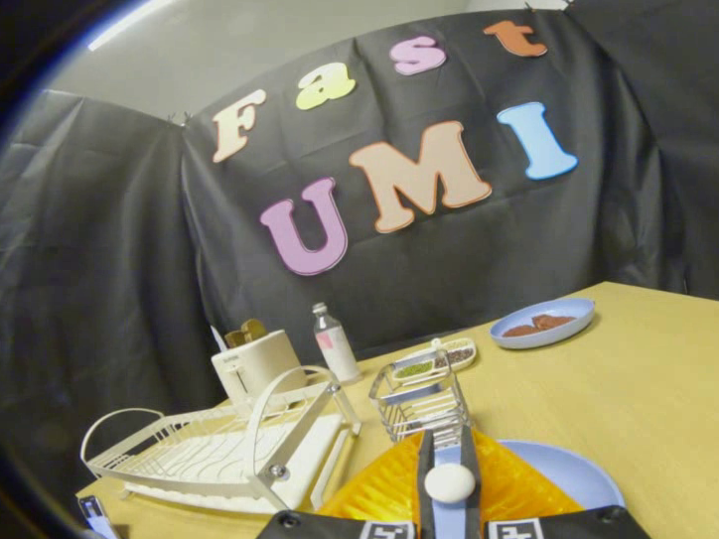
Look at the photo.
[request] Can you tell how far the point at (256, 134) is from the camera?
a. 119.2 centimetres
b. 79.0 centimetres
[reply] a
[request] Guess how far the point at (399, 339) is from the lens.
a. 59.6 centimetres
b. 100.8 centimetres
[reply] b
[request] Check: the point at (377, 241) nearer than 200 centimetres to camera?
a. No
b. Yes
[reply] b
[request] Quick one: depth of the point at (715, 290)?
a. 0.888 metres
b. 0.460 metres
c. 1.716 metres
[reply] b
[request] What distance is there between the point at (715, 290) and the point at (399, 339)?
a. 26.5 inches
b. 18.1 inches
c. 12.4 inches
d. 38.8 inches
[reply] d
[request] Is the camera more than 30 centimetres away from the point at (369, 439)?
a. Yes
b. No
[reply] a
